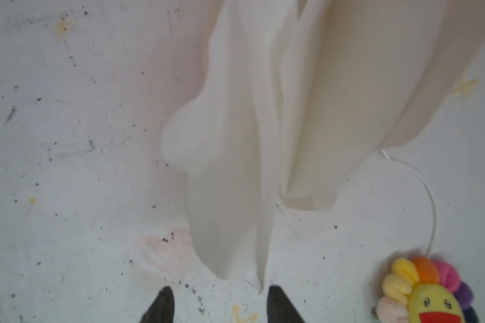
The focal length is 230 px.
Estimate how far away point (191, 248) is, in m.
0.150
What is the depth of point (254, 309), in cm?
15.4
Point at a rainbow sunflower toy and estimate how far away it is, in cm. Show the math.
Pixel: (426, 310)
Opposite edges: (376, 309), (473, 309)
Size in pixels = 473 - 376 = 97 px
Physical size ~ 6.8 cm
Depth = focal length * physical size / size in pixels = 230 * 6.8 / 97 = 16.1 cm
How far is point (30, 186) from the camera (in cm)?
14.0
